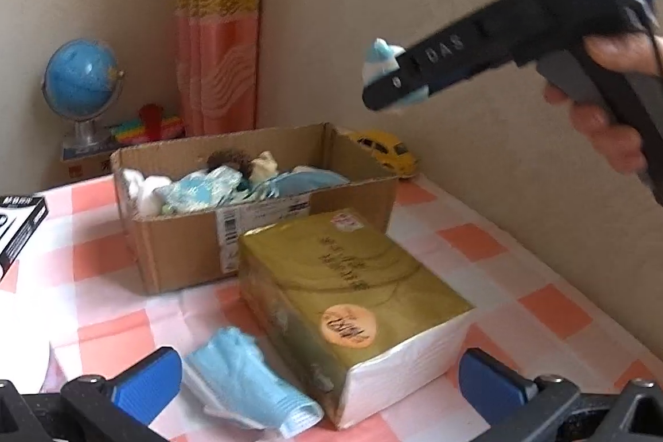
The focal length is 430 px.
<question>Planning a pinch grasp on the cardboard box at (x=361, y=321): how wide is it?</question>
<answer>About 103 millimeters.</answer>
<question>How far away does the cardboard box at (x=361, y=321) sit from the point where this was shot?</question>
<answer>About 221 millimeters.</answer>
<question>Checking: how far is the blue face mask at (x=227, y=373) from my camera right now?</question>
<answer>About 222 millimeters.</answer>
